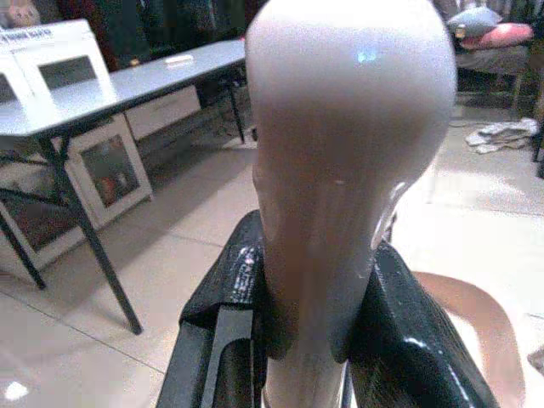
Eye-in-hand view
Depth to the surface at <16, 91>, please. Use cm.
114.7 cm.
Measure how much further back the surface at <25, 136> is relative to the surface at <465, 308>. Use cm.
24.1 cm.
Depth to the surface at <257, 257>, please. Use cm.
6.7 cm.
